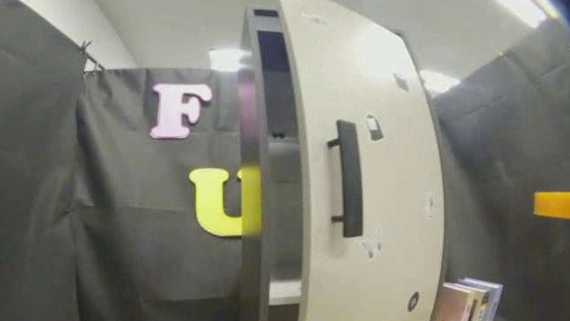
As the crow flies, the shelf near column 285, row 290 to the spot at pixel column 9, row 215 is 32.6 inches.
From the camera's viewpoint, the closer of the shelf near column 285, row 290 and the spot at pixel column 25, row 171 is the shelf near column 285, row 290.
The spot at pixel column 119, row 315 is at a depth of 30.7 inches.
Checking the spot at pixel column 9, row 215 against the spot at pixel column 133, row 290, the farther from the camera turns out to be the spot at pixel column 133, row 290.
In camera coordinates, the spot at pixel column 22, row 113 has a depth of 25.1 inches.
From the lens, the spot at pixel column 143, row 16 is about 85.9 inches away.
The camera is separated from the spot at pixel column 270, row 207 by 17.8 inches.
